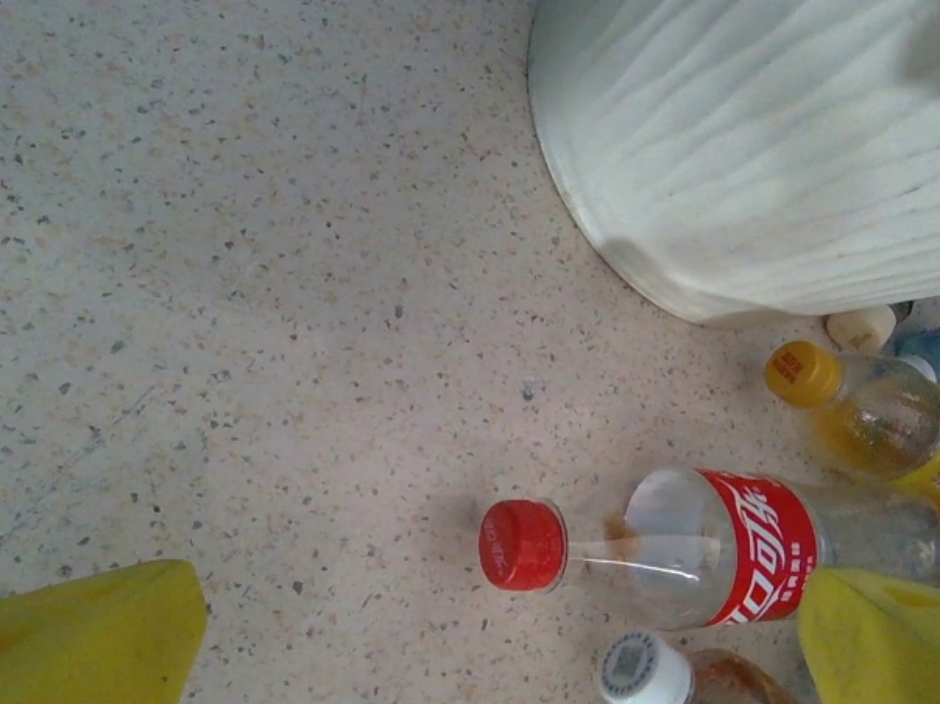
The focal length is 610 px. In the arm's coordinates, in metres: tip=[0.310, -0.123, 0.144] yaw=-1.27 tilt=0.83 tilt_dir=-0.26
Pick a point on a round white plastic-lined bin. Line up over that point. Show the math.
Round white plastic-lined bin: pixel (773, 159)
Where the gripper would land: (305, 540)
Gap right in the image ≈ 0.116 m
Gap up in the image ≈ 0.122 m
Image right, in the arm's axes = (cos(yaw), sin(yaw)) = (cos(-1.27), sin(-1.27)) = (0.296, -0.955)
Image up, in the arm's axes = (-sin(yaw), cos(yaw)) = (0.955, 0.296)
Move = gap right · image right + gap up · image up = 0.116 · (0.296, -0.955) + 0.122 · (0.955, 0.296) = (0.151, -0.075) m
New position = tip + move = (0.310, -0.123) + (0.151, -0.075) = (0.461, -0.198) m
Distance to move = √(0.151² + (-0.075)²) = 0.169 m
Lined up before moving (within 0.02 m)? 0.169 ≥ 0.02, so no
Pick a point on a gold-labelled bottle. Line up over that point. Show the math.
Gold-labelled bottle: pixel (884, 421)
Where the gripper would land: (305, 540)
Gap right in the image ≈ 0.257 m
Gap up in the image ≈ 0.051 m
Image right, in the arm's axes = (cos(yaw), sin(yaw)) = (cos(-1.27), sin(-1.27)) = (0.296, -0.955)
Image up, in the arm's axes = (-sin(yaw), cos(yaw)) = (0.955, 0.296)
Move = gap right · image right + gap up · image up = 0.257 · (0.296, -0.955) + 0.051 · (0.955, 0.296) = (0.125, -0.230) m
New position = tip + move = (0.310, -0.123) + (0.125, -0.230) = (0.435, -0.353) m
Distance to move = √(0.125² + (-0.230)²) = 0.262 m
Lined up before moving (within 0.02 m)? 0.262 ≥ 0.02, so no
